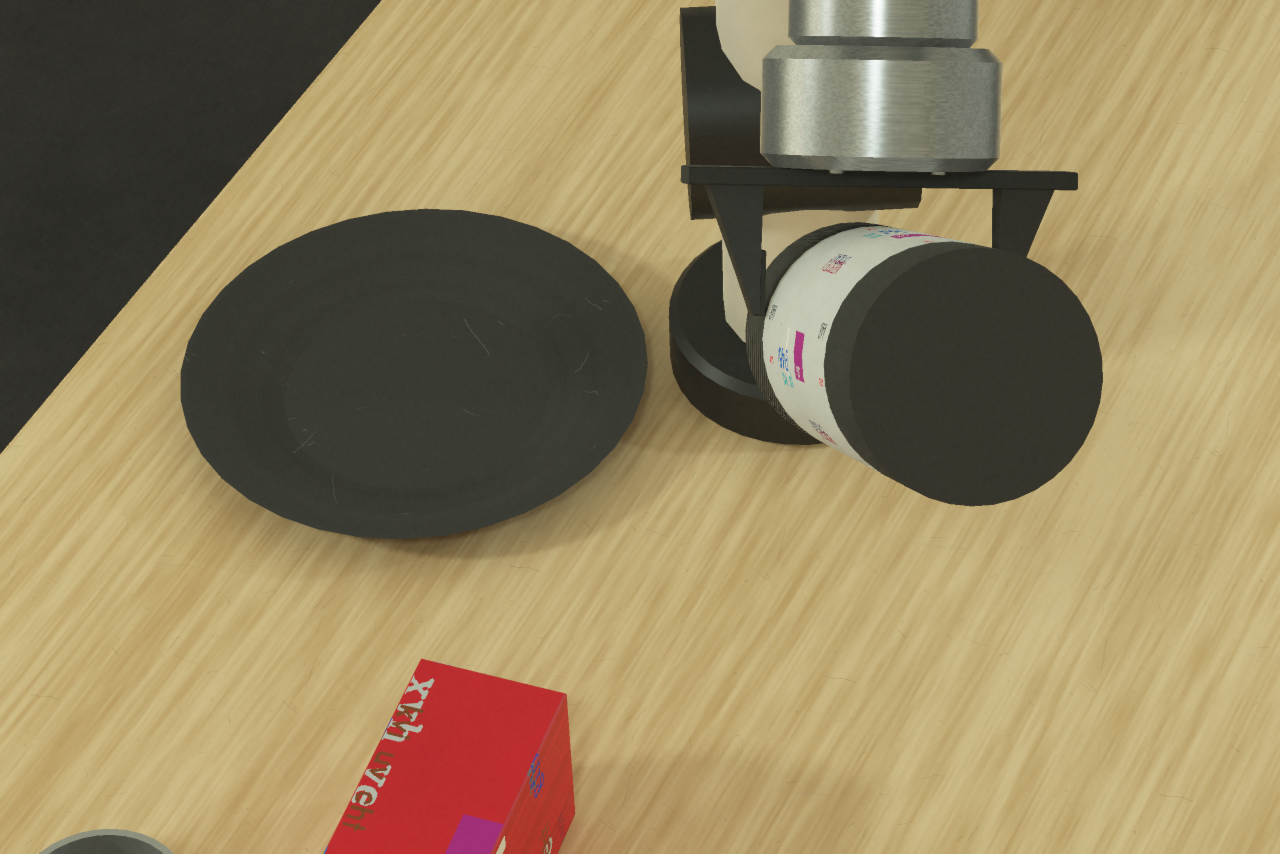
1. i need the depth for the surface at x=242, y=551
That's 5.5 feet.
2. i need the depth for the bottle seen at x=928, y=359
That's 3.6 feet.
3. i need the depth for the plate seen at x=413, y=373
That's 5.8 feet.
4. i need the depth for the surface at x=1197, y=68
That's 6.2 feet.
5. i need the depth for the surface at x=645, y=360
That's 5.7 feet.
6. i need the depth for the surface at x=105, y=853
That's 4.8 feet.
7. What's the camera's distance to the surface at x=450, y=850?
About 4.8 feet.
